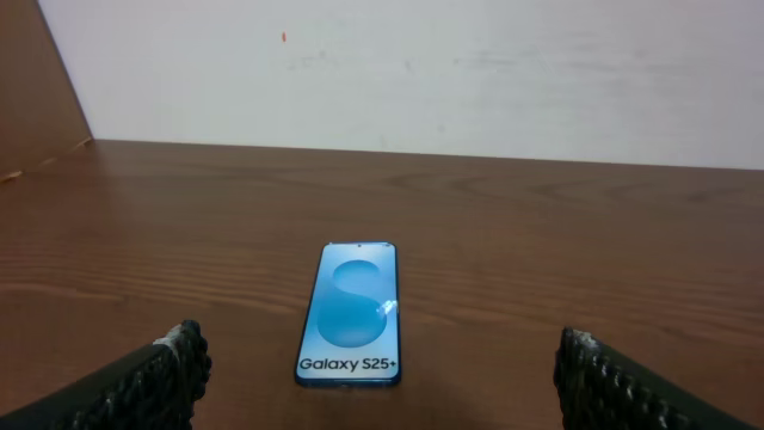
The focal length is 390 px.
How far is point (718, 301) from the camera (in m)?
0.342
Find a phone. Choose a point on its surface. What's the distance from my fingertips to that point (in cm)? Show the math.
Where the fingertips would meet: at (381, 352), depth ≈ 9.5 cm
Phone: at (349, 354), depth ≈ 28.1 cm
Forward = object depth − fingertip depth = 28.1 − 9.5 = 18.6 cm
Right of the fingertips ≈ -2.5 cm
Down from the fingertips ≈ 6.7 cm
Distance = √(forward² + right² + down²) = √(18.6² + (-2.5)² + 6.7²) = 19.9 cm
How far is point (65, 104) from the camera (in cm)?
60.3
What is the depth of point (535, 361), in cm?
28.8
